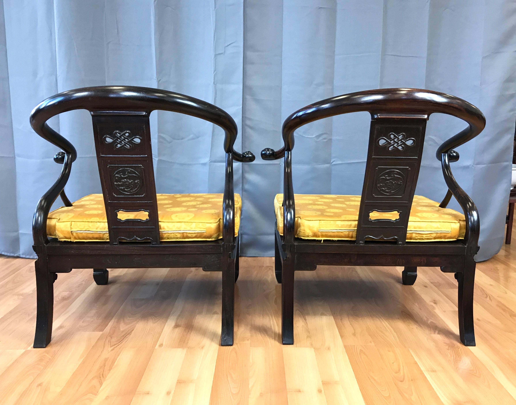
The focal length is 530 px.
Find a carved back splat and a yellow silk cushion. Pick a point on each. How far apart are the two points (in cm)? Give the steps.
Carved back splat: pixel (126, 174), depth ~ 166.4 cm
Yellow silk cushion: pixel (347, 219), depth ~ 179.3 cm
Difference across the image ~ 72.6 cm
Depth difference = 179.3 - 166.4 = 12.9 cm
Distance = sqrt(difference across the image**2 + depth difference**2) = sqrt(72.6**2 + 12.9**2) = 73.7 cm
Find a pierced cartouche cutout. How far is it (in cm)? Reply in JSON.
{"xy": [132, 215], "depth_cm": 175.5}
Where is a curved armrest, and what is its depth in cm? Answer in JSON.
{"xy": [131, 104], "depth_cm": 158.0}
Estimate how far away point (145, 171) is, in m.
1.664
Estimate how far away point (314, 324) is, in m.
1.985
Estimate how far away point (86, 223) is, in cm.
175.7
